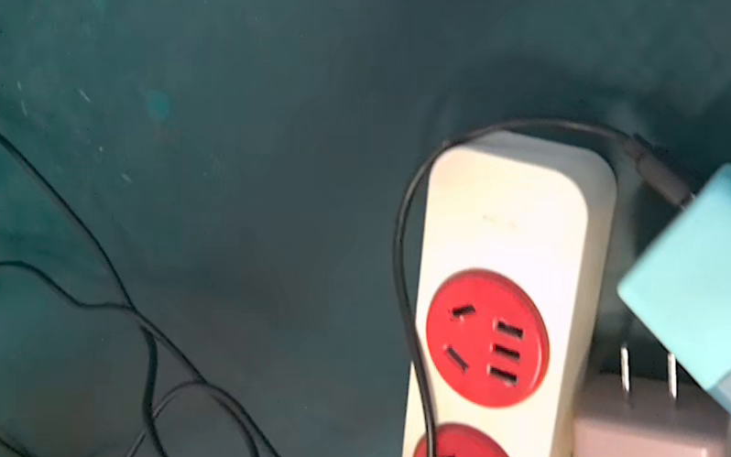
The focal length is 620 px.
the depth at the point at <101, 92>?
28.7 cm
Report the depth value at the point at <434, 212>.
16.4 cm
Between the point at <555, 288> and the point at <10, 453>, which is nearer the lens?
The point at <555, 288>
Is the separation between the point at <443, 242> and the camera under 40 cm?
Yes
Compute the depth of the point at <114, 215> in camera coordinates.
30.3 cm
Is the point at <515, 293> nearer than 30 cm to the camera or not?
Yes
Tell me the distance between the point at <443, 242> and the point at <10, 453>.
34.8 cm
